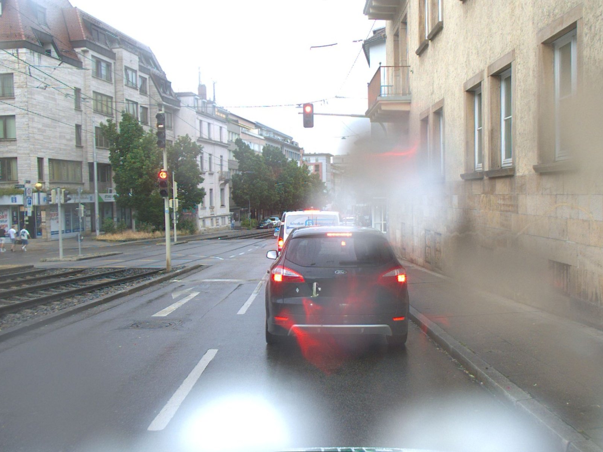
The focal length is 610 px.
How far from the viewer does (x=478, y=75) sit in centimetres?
1250

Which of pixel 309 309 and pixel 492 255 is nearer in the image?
pixel 309 309

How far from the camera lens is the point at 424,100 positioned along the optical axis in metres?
18.1

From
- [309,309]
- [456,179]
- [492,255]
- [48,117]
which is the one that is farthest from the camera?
[48,117]

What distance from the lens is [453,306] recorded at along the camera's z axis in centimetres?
1017

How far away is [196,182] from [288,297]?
60339 mm

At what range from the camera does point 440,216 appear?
54.2 ft

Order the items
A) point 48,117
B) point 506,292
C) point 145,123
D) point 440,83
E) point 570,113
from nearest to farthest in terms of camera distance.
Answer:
point 570,113, point 506,292, point 440,83, point 48,117, point 145,123

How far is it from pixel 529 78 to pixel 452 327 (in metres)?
4.23

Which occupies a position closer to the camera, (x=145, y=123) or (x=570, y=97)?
(x=570, y=97)

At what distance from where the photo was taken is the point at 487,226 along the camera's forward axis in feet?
39.6

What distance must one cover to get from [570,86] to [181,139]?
6829cm

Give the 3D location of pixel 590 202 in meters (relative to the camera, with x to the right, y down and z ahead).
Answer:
(3.71, -0.29, 7.69)

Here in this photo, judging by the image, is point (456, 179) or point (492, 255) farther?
point (456, 179)

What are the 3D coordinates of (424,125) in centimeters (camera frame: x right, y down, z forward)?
(378, -294, 1856)

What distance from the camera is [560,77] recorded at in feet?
29.5

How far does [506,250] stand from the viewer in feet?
36.0

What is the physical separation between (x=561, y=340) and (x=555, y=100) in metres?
3.83

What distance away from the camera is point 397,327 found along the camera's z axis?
6.97 m

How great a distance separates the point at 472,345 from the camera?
6.86 m

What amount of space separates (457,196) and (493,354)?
8.37 metres

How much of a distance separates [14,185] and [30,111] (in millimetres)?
5755

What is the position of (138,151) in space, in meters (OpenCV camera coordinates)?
(-14.07, -6.19, 53.25)
